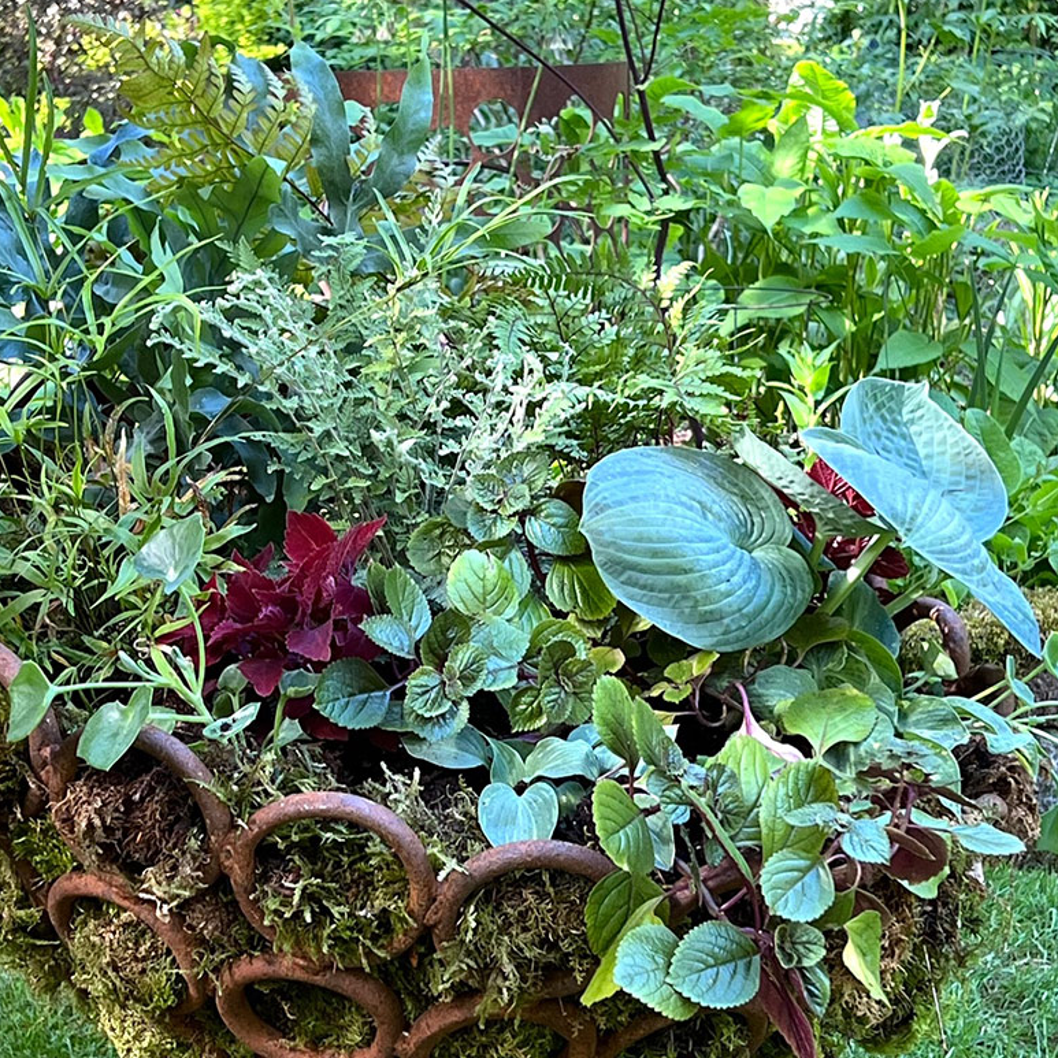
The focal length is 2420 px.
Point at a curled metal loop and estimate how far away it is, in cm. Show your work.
Pixel: (349, 816)
Edge pixels: (229, 838), (433, 871)
Apparent span = √((433 − 229)² + (871 − 838)²) = 207 px
Physical span ≈ 11.9 cm
Depth = focal length × physical span ÷ apparent span = 2420 × 11.9 ÷ 207 = 139.1 cm
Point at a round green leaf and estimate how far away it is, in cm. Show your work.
Pixel: (694, 545)
Edge pixels: (591, 470), (794, 620)
Apparent span = √((794 − 591)² + (620 − 470)²) = 252 px
Physical span ≈ 15.7 cm
Depth = focal length × physical span ÷ apparent span = 2420 × 15.7 ÷ 252 = 150.8 cm
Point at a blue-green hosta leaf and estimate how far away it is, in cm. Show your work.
Pixel: (930, 487)
Edge pixels: (854, 388), (1039, 654)
Apparent span = √((1039 − 854)² + (654 − 388)²) = 324 px
Physical span ≈ 20.6 cm
Depth = focal length × physical span ÷ apparent span = 2420 × 20.6 ÷ 324 = 153.9 cm
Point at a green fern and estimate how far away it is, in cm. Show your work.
Pixel: (201, 107)
Edge pixels: (81, 26), (303, 163)
Apparent span = √((303 − 81)² + (163 − 26)²) = 261 px
Physical span ≈ 18.9 cm
Depth = focal length × physical span ÷ apparent span = 2420 × 18.9 ÷ 261 = 175.2 cm
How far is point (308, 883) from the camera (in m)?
1.439
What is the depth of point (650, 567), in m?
1.489
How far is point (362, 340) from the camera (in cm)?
171.0
